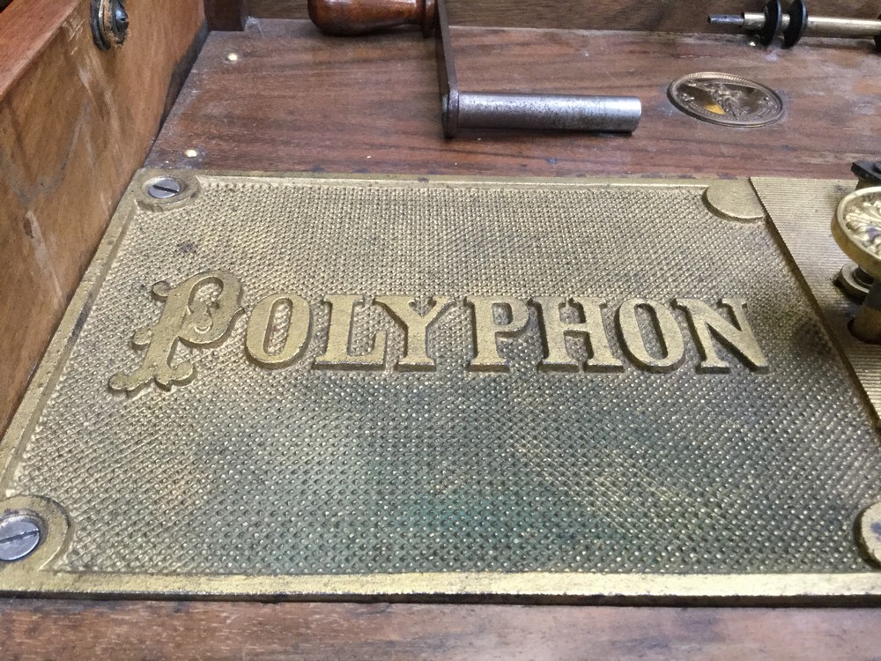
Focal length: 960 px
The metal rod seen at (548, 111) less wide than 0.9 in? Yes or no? Yes
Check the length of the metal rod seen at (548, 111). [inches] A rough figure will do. About 2 in
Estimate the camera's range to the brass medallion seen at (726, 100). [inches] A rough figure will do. About 11 in
